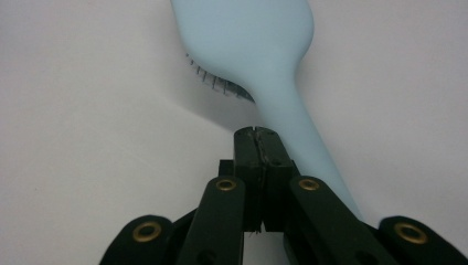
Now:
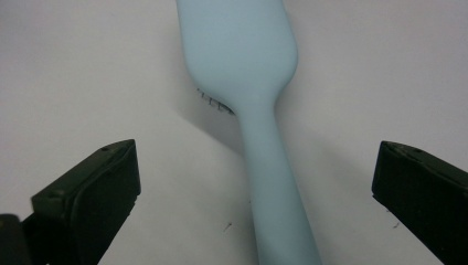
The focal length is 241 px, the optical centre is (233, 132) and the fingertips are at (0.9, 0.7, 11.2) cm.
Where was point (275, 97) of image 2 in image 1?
[294, 67]
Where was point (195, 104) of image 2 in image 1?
[195, 91]
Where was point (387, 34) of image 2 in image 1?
out of view
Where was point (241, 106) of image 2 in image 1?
[255, 81]
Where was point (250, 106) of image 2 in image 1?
[266, 79]
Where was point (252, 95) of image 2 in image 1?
[266, 66]
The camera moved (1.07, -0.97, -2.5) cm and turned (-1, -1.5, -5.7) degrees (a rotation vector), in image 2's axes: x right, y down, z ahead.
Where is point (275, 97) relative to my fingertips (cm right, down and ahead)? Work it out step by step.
Match in image 1: (294, 67)
Lens distortion: small
Without the rotation = (294, 67) rotated by (1, 1.5, 5.7) degrees = (308, 69)
Shift in x = 308 - 275 = 33 px
Pixels from centre = 308 - 233 = 75 px
Depth = (focal length × move right - pixels from centre × move ahead) / shift = (241 × 1.07 - 75 × (-2.5)) / 33 = (257.87 - (-187.5)) / 33 = 445.37 / 33 = 13.5 cm
Right of the camera = (x - centre x) × depth / focal length = (275 - 233) × 13.5 / 241 = 2.4 cm
Down from the camera = (y - centre y) × depth / focal length = (97 - 132) × 13.5 / 241 = -2.0 cm
Offset = (right, down, depth) - fingertips = (2.4, -2.0, 13.5) - (0.9, 0.7, 11.2) = (1.5, -2.7, 2.3) cm
Between the fingers? no
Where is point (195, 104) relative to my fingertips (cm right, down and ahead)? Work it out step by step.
Match in image 1: (195, 91)
Lens distortion: small
Without the rotation = (195, 91) rotated by (1, 1.5, 5.7) degrees = (206, 84)
Shift in y = 84 - 104 = -20 px
Pixels from centre = 84 - 132 = -48 px
Depth = (focal length × move down - pixels from centre × move ahead) / shift = (241 × (-0.97) - (-48) × (-2.5)) / (-20) = (-233.77 - 120) / (-20) = -353.77 / (-20) = 17.7 cm
Right of the camera = (x - centre x) × depth / focal length = (195 - 233) × 17.7 / 241 = -2.8 cm
Down from the camera = (y - centre y) × depth / focal length = (104 - 132) × 17.7 / 241 = -2.1 cm
Offset = (right, down, depth) - fingertips = (-2.8, -2.1, 17.7) - (0.9, 0.7, 11.2) = (-3.7, -2.8, 6.5) cm
Between the fingers? no
